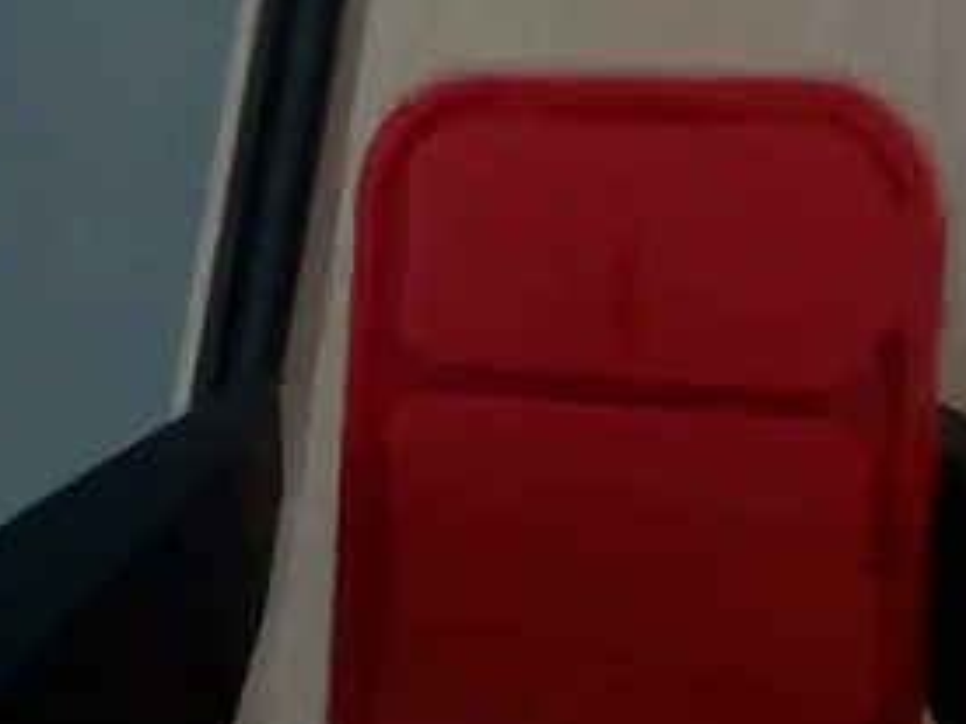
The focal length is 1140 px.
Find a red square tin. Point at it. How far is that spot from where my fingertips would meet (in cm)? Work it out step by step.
Where the fingertips would meet: at (578, 439), depth ≈ 11.0 cm
Red square tin: at (638, 470), depth ≈ 8.4 cm
Ahead = object depth - fingertip depth = 8.4 - 11.0 = -2.6 cm
Right of the fingertips ≈ 0.2 cm
Down from the fingertips ≈ -0.2 cm
Straight-line distance = √(ahead² + right² + down²) = √((-2.6)² + 0.2² + (-0.2)²) = 2.6 cm
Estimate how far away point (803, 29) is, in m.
0.17
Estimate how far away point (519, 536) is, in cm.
8.5
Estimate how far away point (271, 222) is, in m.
0.32
